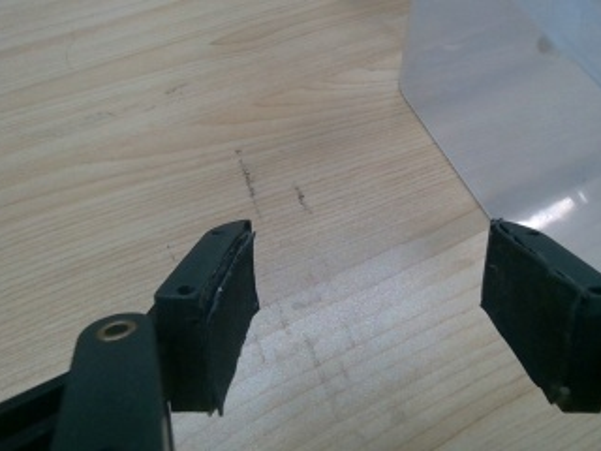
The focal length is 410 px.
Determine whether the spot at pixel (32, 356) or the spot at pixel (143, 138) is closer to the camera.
spot at pixel (32, 356)

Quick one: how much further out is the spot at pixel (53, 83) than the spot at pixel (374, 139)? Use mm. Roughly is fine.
33

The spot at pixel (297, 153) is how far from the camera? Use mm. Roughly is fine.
206

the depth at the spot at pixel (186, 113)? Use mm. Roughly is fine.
223

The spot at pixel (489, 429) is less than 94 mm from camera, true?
no

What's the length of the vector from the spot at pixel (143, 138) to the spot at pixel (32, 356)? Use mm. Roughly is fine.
112

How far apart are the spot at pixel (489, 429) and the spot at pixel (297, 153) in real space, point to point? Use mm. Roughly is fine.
146

